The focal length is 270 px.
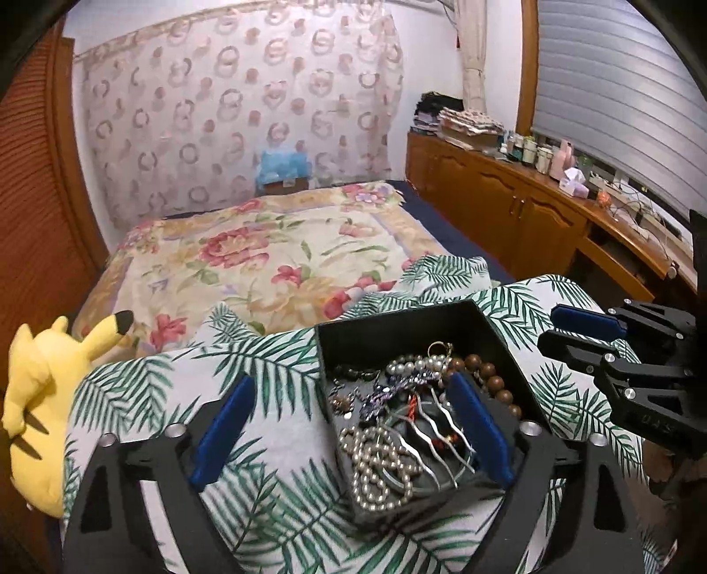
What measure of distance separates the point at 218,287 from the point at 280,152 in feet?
4.50

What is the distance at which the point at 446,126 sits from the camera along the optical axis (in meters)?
1.45

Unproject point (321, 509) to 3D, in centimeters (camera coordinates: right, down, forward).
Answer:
(-2.2, 13.8, 14.0)

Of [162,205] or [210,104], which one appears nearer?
[210,104]

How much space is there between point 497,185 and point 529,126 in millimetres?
663

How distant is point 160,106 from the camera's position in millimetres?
1076

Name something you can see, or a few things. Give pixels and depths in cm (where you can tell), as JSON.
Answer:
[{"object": "palm-leaf cloth", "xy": [265, 367], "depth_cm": 22.1}, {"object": "black open box", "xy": [398, 327], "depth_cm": 20.1}, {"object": "wavy silver hair comb", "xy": [438, 424], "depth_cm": 16.8}, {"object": "floral quilt", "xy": [265, 247], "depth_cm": 90.0}, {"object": "yellow plush toy", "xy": [36, 389]}, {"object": "wooden cabinet", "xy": [508, 199], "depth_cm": 119.7}]

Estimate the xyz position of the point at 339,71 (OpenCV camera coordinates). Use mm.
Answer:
(-97, -1568, 1372)

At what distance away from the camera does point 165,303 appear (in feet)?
2.19

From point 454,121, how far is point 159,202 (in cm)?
206.2

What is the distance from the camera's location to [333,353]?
200 millimetres

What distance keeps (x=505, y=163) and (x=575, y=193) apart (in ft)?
1.51

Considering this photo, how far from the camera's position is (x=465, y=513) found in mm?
133

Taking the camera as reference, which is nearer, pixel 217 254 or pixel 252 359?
pixel 252 359

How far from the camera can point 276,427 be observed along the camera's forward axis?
0.18 m

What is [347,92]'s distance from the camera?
1489 millimetres

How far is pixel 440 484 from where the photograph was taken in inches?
5.62

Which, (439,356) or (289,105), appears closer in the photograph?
(439,356)
